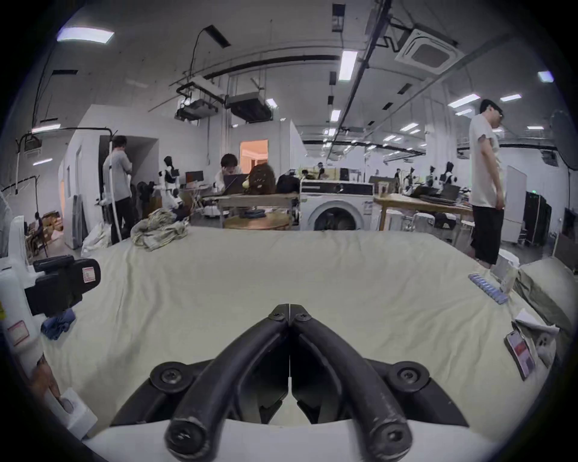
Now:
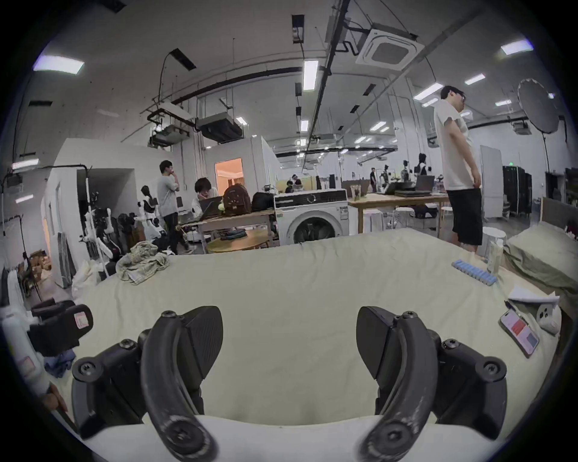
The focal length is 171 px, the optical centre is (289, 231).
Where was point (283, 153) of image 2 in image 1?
[310, 140]
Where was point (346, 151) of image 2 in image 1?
[373, 147]
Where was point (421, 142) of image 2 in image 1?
[450, 151]
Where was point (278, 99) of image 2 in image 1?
[311, 86]
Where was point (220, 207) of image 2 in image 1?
[245, 184]
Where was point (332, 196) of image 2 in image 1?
[359, 189]
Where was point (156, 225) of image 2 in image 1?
[175, 196]
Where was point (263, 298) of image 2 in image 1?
[284, 280]
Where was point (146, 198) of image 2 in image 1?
[168, 169]
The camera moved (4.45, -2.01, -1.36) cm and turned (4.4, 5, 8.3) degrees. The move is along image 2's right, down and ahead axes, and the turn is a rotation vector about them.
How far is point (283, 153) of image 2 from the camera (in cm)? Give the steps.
Match in image 1: (310, 140)
Lens distortion: too large to triangulate
Estimated depth ≈ 769.4 cm
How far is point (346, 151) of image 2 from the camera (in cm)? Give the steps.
Match in image 1: (373, 147)
Lens distortion: too large to triangulate
Estimated depth ≈ 725.2 cm
